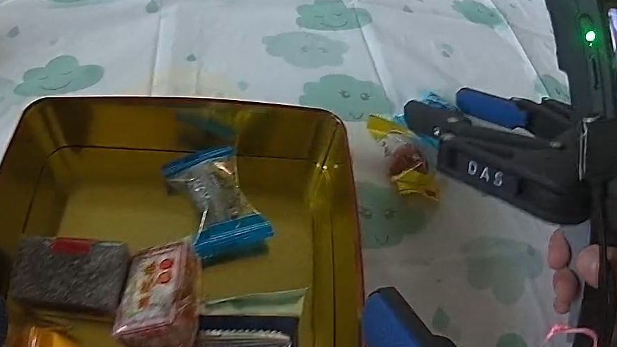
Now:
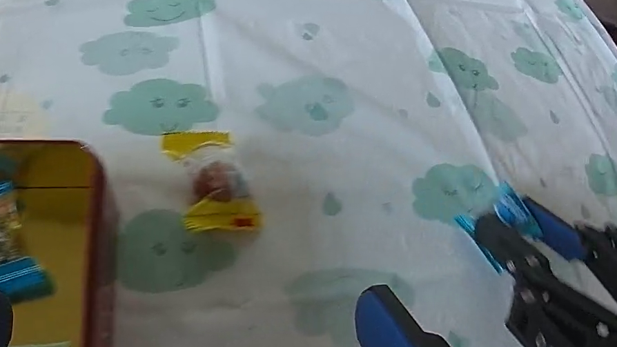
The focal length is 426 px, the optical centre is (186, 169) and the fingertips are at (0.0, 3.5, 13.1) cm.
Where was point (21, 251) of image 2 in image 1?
[251, 208]
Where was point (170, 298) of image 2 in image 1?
[378, 254]
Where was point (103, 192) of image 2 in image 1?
[349, 153]
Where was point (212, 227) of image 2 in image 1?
[418, 193]
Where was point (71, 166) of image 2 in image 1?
[297, 137]
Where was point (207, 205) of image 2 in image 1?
[412, 174]
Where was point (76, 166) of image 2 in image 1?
[301, 137]
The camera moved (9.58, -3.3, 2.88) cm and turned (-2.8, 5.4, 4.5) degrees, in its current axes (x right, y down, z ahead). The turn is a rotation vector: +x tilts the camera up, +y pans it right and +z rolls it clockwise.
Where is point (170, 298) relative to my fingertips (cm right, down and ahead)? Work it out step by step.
In image 1: (378, 254)
Lens distortion: too large to triangulate
Depth ≈ 19.8 cm
Right of the camera ≈ -0.7 cm
Down from the camera ≈ 6.2 cm
Offset = (right, down, depth) - fingertips = (-0.7, 6.2, 19.8) - (0.0, 3.5, 13.1) = (-0.7, 2.7, 6.7) cm
Between the fingers? no
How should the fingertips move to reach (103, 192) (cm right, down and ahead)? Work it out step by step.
In image 1: (349, 153)
Lens distortion: small
Without the rotation = (349, 153) rotated by (2.8, -5.4, -4.5) degrees = (302, 122)
Disparity in x = 302 - 103 = 199 px
Pixels from centre = 302 - 186 = 116 px
Depth = (focal length * move right - pixels from centre * move ahead) / disparity = (426 * 9.58 - 116 * 2.88) / 199 = (4081.08 - 334.08) / 199 = 3747 / 199 = 18.8 cm
Right of the camera = (x - centre x) * depth / focal length = (103 - 186) * 18.8 / 426 = -3.7 cm
Down from the camera = (y - centre y) * depth / focal length = (192 - 169) * 18.8 / 426 = 1.0 cm
Offset = (right, down, depth) - fingertips = (-3.7, 1.0, 18.8) - (0.0, 3.5, 13.1) = (-3.7, -2.5, 5.7) cm
Between the fingers? no
